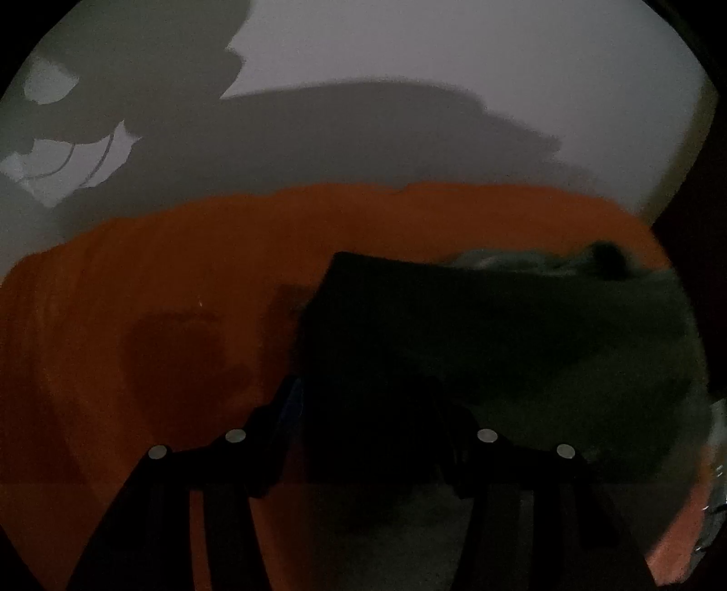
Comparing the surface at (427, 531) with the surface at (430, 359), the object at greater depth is the surface at (430, 359).
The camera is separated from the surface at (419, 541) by nine centimetres.
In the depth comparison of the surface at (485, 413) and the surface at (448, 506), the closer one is the surface at (448, 506).
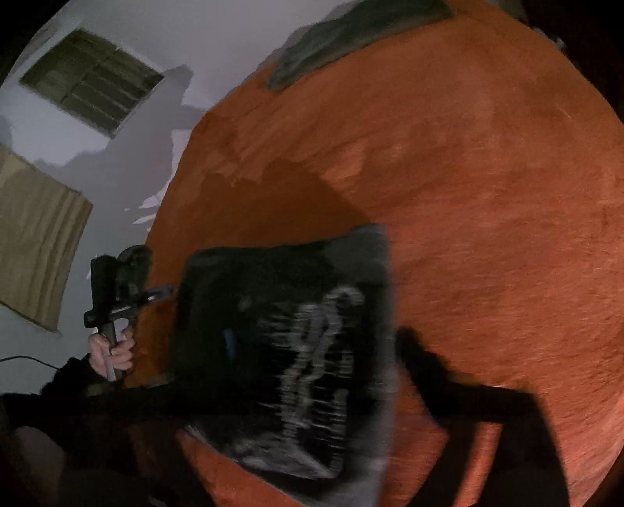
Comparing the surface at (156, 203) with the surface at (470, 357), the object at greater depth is the surface at (156, 203).
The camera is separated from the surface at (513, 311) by thirteen centimetres.
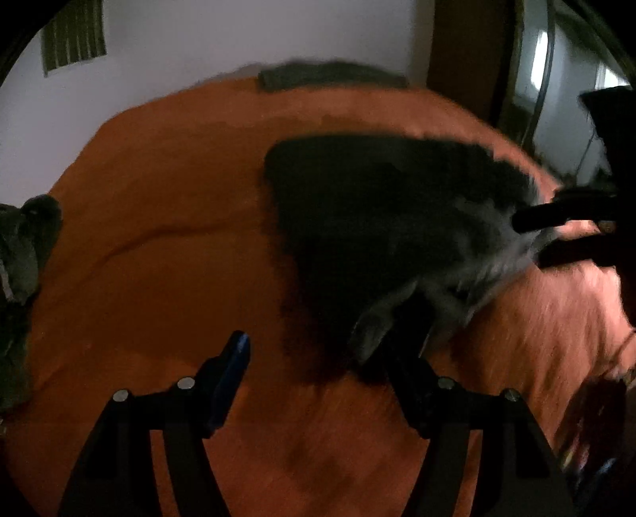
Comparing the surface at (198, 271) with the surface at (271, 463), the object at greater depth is the surface at (198, 271).
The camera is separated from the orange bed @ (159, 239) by twenty-four centimetres.
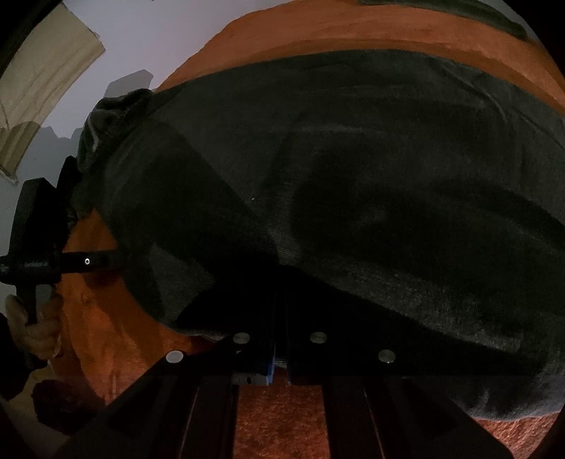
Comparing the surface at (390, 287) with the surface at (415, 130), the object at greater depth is the surface at (415, 130).
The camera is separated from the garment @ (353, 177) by fourteen centimetres.
